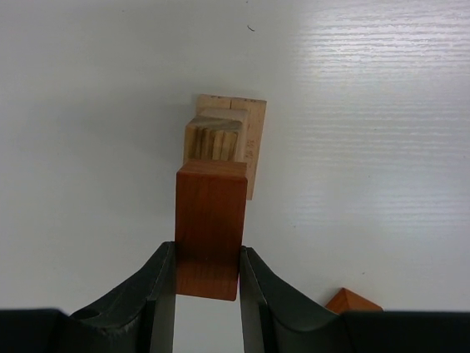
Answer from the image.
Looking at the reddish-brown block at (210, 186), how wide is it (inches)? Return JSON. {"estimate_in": 1.1}
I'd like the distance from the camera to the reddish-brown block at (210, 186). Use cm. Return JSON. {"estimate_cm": 12.8}
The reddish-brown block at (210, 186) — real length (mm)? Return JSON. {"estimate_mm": 61}
